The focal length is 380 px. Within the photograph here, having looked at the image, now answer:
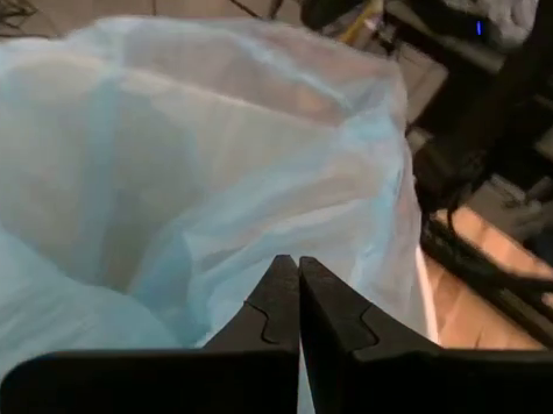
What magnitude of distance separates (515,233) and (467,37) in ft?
2.675

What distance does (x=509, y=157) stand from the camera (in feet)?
2.858

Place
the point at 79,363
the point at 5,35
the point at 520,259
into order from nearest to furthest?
the point at 79,363, the point at 520,259, the point at 5,35

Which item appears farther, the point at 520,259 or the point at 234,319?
the point at 520,259

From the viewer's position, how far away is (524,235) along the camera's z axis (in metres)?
1.315

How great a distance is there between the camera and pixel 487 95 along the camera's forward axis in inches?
18.30

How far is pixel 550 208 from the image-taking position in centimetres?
124.0

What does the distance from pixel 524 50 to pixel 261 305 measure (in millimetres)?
481

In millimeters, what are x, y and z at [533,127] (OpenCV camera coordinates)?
(553, -171, 823)

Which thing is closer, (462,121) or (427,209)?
(462,121)

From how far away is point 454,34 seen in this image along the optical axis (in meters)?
0.847

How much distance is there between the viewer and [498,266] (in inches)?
24.08

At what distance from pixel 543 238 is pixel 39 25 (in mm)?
2634

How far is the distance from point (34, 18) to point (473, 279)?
2575 mm

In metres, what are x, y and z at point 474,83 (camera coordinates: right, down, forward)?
(0.445, -0.279, 0.860)

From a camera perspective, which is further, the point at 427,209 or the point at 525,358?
the point at 427,209

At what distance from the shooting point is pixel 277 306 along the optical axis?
73 millimetres

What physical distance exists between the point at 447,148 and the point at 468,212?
0.866ft

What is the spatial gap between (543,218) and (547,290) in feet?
2.865

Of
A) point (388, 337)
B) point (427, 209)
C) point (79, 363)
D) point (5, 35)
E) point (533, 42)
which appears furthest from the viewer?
point (5, 35)

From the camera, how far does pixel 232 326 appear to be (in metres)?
0.065

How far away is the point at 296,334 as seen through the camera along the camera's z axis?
2.49 inches

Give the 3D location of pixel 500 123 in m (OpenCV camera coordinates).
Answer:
(0.276, -0.103, 0.472)
